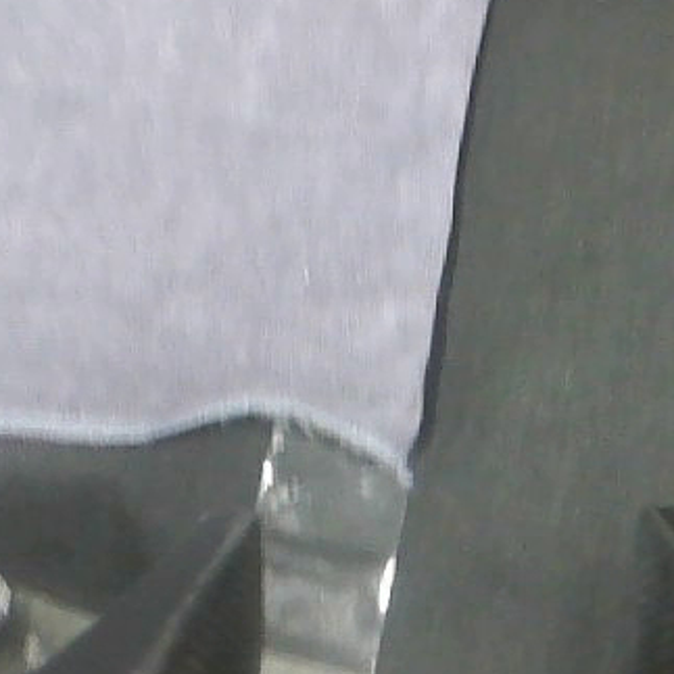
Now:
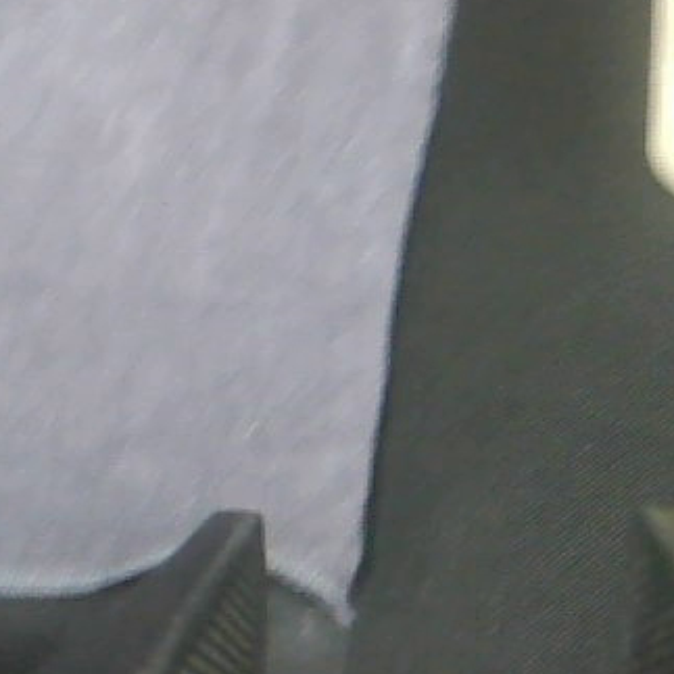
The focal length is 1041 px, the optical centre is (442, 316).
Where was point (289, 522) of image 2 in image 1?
[343, 378]
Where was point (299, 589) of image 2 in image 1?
[357, 449]
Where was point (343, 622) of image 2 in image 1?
[402, 483]
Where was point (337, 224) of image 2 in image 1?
[404, 40]
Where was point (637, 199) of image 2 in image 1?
out of view
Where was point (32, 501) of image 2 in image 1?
[81, 343]
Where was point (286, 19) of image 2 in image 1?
out of view
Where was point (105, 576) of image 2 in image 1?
[157, 425]
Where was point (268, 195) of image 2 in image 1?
[327, 3]
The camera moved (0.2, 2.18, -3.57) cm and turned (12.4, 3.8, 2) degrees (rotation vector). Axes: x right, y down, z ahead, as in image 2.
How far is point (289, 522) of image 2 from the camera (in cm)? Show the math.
Same point in image 1: (343, 378)
Lens distortion: small
Corrected for the turn = (343, 378) rotated by (-12.4, -3.8, -2) degrees = (274, 617)
Parallax in y = 617 - 522 = 95 px
Pixels from centre = 617 - 316 = 301 px
Depth = (focal length · move down - pixels from centre · move ahead) / parallax = (1041 · 2.18 - 301 · (-3.57)) / 95 = (2269.38 - (-1074.57)) / 95 = 3343.95 / 95 = 35.2 cm
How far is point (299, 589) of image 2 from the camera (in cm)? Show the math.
Same point in image 1: (357, 449)
Lens distortion: small
Corrected for the turn = (357, 449) rotated by (-12.4, -3.8, -2) degrees = (289, 695)
Parallax in y = 695 - 589 = 106 px
Pixels from centre = 695 - 316 = 379 px
Depth = (focal length · move down - pixels from centre · move ahead) / parallax = (1041 · 2.18 - 379 · (-3.57)) / 106 = (2269.38 - (-1353.03)) / 106 = 3622.41 / 106 = 34.2 cm
